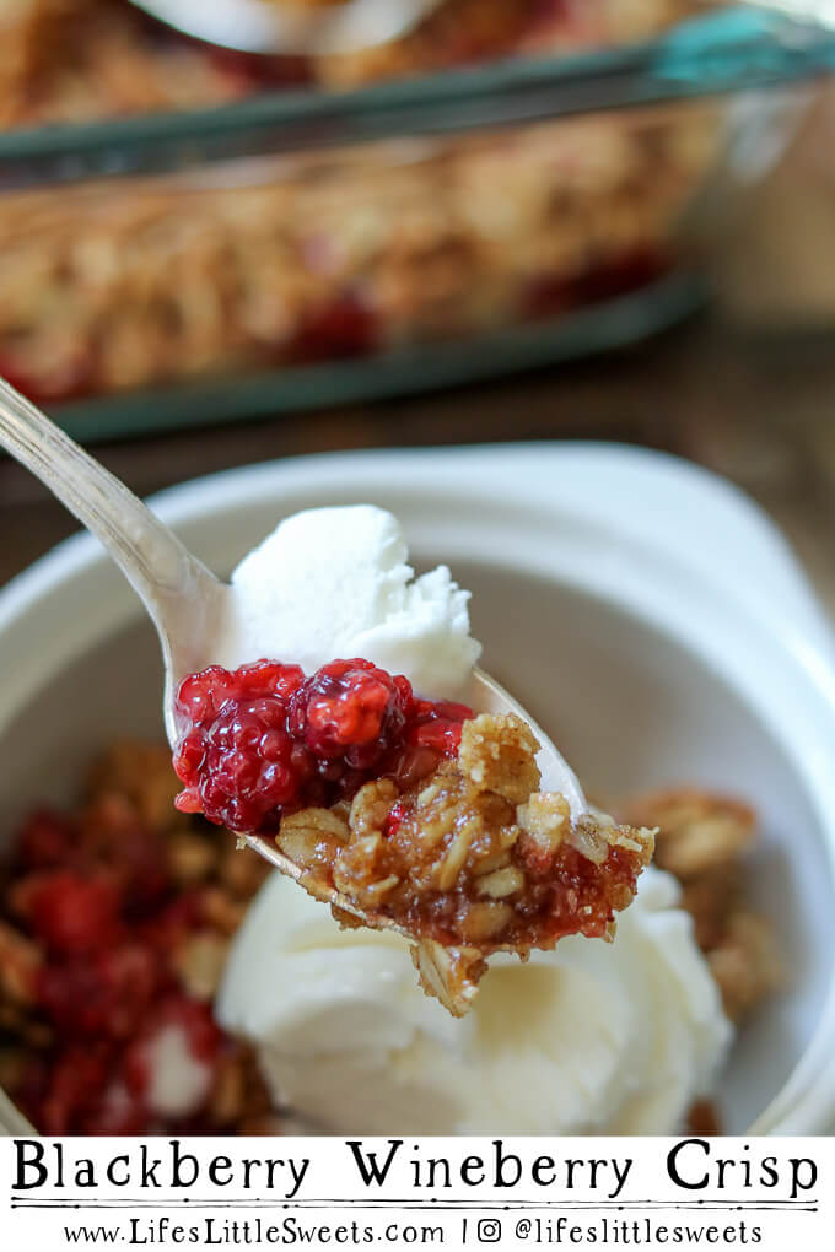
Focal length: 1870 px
The crumb piece at (468, 861) — how wide is it in reality?
a) 6.5 cm b) 11.2 cm c) 2.2 cm d) 3.8 cm
Answer:
d
Estimate the actual length of the vanilla ice cream scoop at (494, 1053).
a) 12.1 cm b) 6.7 cm
Answer:
b
Give me a length estimate for the berry filling at (302, 739).
a) 3.2 cm b) 1.6 cm c) 6.4 cm d) 12.8 cm
Answer:
a
The baked oat topping at (714, 885) and the berry filling at (302, 739): which of them is farther from the lens?
a) the baked oat topping b) the berry filling
Answer:
a
hey which is further back, the vanilla ice cream scoop at (494, 1053) or the crumb piece at (468, 861)
a) the crumb piece b) the vanilla ice cream scoop
Answer:
b
